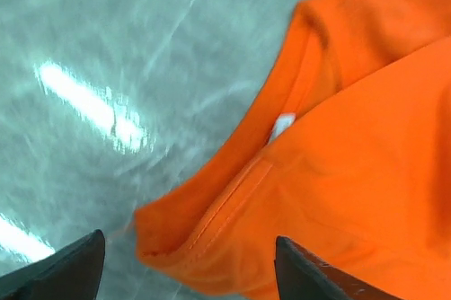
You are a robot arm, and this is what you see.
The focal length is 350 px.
Input: For alignment with the orange cloth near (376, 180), what lateral step should the arm take?
1) left: 12.7 cm 2) right: 12.7 cm
Output: 2
Input: What's the depth to the orange cloth?
1) 9.0 cm 2) 24.5 cm 3) 5.5 cm 4) 14.8 cm
Output: 2
